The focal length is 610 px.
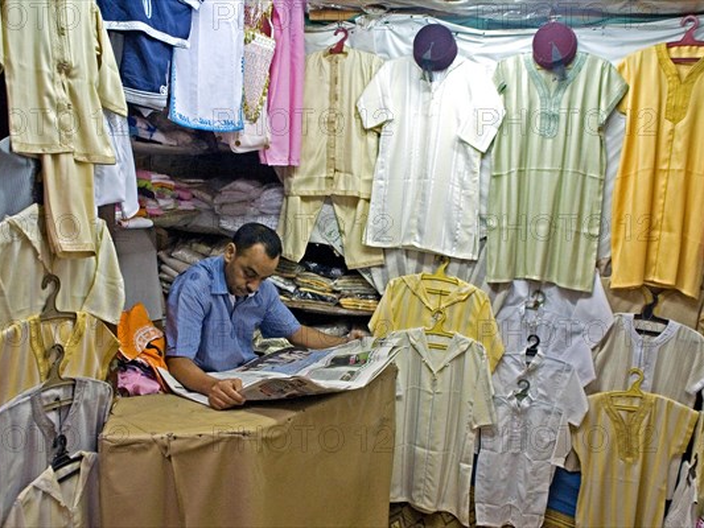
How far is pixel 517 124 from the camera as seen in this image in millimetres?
2635

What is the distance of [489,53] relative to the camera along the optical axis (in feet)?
9.07

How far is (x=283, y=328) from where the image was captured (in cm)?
240

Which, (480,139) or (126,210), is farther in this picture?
(480,139)

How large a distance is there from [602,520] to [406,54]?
2238 mm

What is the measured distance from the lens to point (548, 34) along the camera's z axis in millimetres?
2549

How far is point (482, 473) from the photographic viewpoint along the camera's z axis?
280 cm

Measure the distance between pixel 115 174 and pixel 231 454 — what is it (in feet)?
3.07

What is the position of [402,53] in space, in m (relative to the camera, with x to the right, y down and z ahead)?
(0.23, -0.97, 2.84)

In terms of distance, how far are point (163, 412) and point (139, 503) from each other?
247mm

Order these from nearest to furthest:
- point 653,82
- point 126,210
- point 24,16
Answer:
point 24,16 → point 126,210 → point 653,82

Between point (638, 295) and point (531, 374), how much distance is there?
564 millimetres

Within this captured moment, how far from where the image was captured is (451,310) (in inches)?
107

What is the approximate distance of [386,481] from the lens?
205 cm

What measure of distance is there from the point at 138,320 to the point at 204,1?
1216mm

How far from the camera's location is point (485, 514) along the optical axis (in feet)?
9.25

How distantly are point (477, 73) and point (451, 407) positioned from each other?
1480 millimetres

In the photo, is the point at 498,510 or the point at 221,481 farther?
the point at 498,510

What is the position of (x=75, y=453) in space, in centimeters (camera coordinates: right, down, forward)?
(-74, 51, 164)

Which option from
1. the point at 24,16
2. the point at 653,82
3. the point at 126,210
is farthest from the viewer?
the point at 653,82

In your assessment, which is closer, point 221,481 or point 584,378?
point 221,481

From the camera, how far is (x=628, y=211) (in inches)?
100

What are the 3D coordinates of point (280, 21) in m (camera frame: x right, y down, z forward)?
(-0.31, -1.04, 2.64)
